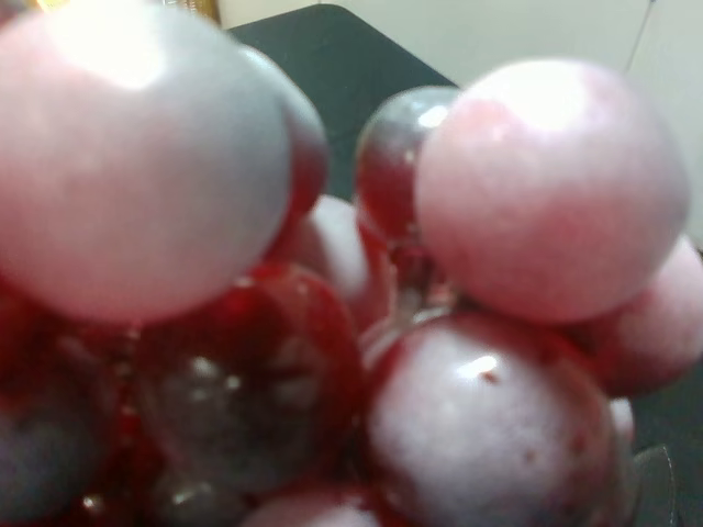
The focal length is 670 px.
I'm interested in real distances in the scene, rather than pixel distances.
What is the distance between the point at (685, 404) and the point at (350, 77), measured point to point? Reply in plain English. I get 448 millimeters.
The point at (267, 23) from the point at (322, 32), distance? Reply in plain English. Estimated: 65 millimeters.
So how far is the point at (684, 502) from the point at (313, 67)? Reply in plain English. About 528 millimeters, straight-line.
